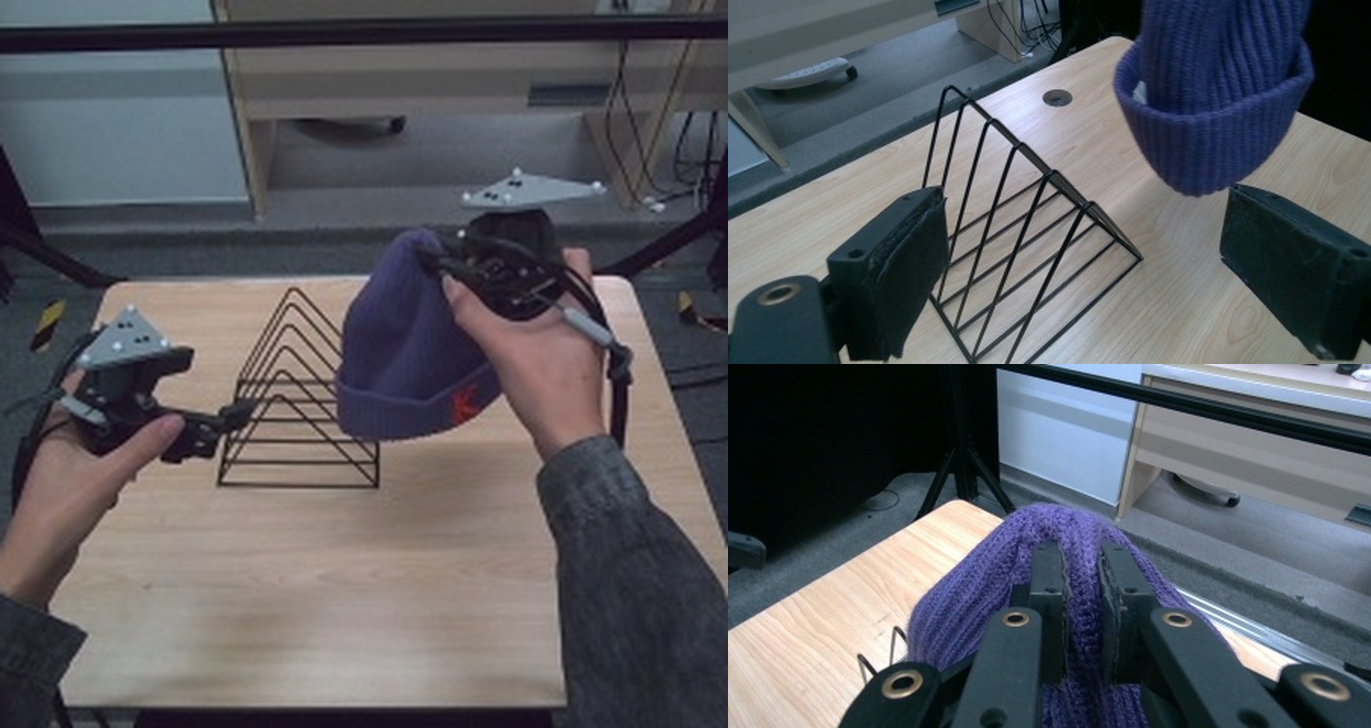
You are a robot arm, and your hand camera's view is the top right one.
<question>Any idea how far the spot at pixel 891,132 is from the spot at pixel 1083,118, in cm? Digits only.</question>
<answer>114.4</answer>
<question>If I'm looking through this camera, how far away is the spot at pixel 927,149, in cm? Digits only.</question>
<answer>46.6</answer>
<question>How far back from the lens is the spot at pixel 1176,259, in cm? Digits only.</question>
<answer>34.8</answer>
<question>need distance the spot at pixel 1176,259 to the spot at pixel 927,149
Report lengths in cm. Digits only.</question>
<answer>35.4</answer>
<question>Distance from camera: which is greater, the spot at pixel 1083,118 or the spot at pixel 1036,41?</question>
<answer>spot at pixel 1036,41</answer>
<question>Where along the depth axis is the spot at pixel 999,343, counting from the camera, in cm? Digits only.</question>
<answer>29.7</answer>
<question>Tell me the distance from the viewpoint to the spot at pixel 891,132. Report lengths in cm. Digits only.</question>
<answer>138.5</answer>
